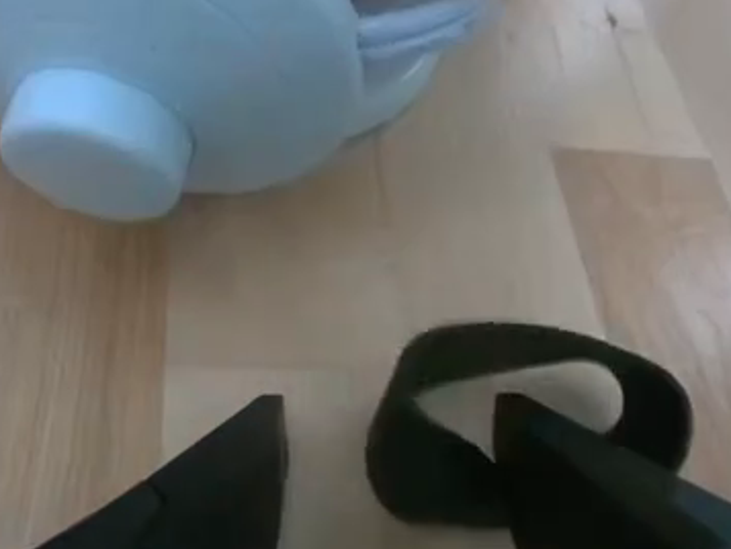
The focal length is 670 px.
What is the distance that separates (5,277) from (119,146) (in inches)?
1.62

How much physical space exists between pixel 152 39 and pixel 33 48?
0.055ft

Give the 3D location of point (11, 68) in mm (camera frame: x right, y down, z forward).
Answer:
(-49, -29, 90)

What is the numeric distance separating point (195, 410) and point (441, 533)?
0.045 meters

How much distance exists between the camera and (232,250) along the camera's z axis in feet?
0.409

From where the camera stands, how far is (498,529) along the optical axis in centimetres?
11.1

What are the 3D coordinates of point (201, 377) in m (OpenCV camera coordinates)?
(-0.028, 0.018, 0.111)

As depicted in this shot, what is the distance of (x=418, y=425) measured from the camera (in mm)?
112

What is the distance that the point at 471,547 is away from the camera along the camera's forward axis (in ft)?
0.357

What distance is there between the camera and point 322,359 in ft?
0.389

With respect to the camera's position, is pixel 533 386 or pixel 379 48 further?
pixel 533 386

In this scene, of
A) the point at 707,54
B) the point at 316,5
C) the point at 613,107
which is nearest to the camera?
the point at 316,5

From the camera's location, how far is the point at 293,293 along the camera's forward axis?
0.124m

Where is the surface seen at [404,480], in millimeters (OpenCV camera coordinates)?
(6, 33, 107)

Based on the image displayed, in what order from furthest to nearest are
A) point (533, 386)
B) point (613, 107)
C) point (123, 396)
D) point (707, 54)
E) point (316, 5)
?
point (707, 54) → point (613, 107) → point (533, 386) → point (123, 396) → point (316, 5)

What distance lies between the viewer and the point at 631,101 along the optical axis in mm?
177

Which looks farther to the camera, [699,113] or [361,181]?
[699,113]

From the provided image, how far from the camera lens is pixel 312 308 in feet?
0.404

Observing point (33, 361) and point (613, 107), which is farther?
point (613, 107)

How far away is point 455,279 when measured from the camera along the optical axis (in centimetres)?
13.5

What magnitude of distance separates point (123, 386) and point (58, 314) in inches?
0.68

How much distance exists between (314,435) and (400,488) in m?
0.017
